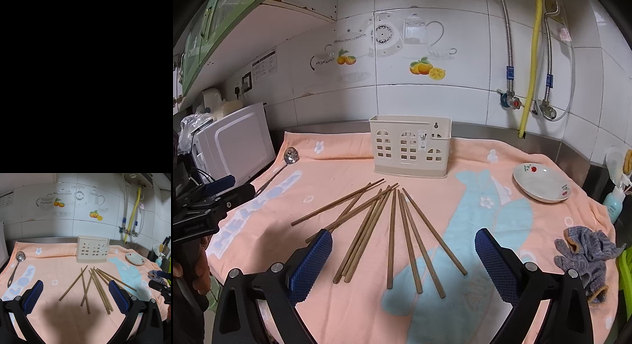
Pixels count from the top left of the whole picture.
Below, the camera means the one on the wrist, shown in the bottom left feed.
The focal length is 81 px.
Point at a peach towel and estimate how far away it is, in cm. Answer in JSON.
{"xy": [62, 273], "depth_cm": 36.0}
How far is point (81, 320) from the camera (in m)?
0.18
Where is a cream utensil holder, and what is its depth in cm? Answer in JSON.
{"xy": [93, 250], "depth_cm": 42.5}
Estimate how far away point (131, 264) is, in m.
0.48
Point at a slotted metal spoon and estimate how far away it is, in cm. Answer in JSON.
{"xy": [16, 265], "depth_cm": 36.2}
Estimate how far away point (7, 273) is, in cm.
28.8
